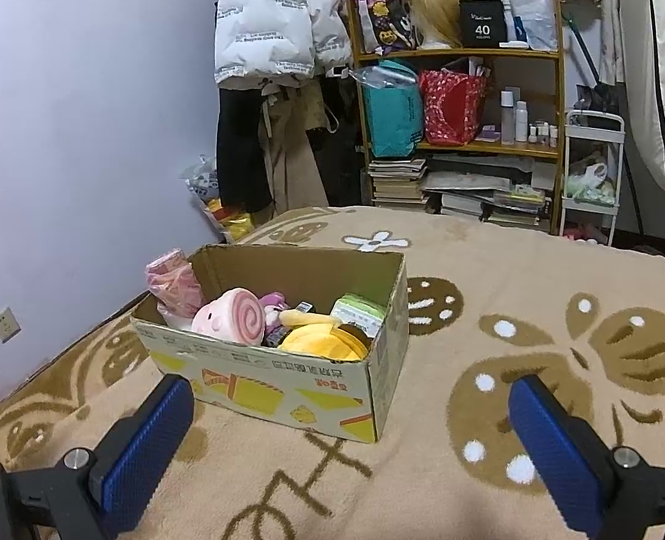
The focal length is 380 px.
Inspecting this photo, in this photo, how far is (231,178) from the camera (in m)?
1.266

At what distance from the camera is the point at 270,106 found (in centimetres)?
118.0

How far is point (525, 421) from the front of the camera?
0.091 m

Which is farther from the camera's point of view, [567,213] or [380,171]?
[380,171]

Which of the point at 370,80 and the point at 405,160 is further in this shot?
the point at 405,160

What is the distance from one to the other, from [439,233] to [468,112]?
699 mm

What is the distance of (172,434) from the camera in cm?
9.0

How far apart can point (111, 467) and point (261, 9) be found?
3.732ft

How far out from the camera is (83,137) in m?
0.984

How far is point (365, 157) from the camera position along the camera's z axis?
4.316ft

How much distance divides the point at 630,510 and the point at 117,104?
142.5 cm

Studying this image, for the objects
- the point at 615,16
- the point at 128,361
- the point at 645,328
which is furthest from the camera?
the point at 615,16

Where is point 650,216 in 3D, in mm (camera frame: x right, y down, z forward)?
(1218, -209, 1051)

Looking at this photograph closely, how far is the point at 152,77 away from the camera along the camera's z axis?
44.17 inches

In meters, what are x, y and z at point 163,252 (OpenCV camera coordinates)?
(-0.655, -0.066, 1.349)

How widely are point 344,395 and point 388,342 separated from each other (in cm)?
5.9

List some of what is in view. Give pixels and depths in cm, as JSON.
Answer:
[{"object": "green packet", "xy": [359, 309], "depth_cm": 32.7}, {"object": "yellow plush", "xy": [323, 341], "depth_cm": 29.4}, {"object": "cardboard box", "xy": [262, 383], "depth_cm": 30.1}, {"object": "pink plush", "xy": [230, 316], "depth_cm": 32.4}]

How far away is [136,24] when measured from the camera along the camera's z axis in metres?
0.997
